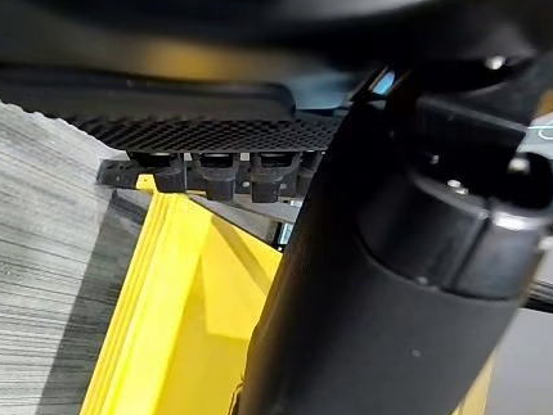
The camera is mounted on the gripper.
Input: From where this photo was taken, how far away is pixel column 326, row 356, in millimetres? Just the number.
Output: 78
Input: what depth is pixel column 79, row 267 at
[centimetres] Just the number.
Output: 64.9
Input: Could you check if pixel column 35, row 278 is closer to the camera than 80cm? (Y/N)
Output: Y
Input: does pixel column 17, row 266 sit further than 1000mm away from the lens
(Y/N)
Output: N
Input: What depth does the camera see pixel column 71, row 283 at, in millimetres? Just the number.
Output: 639
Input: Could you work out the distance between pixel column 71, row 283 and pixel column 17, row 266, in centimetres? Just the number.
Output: 9.3
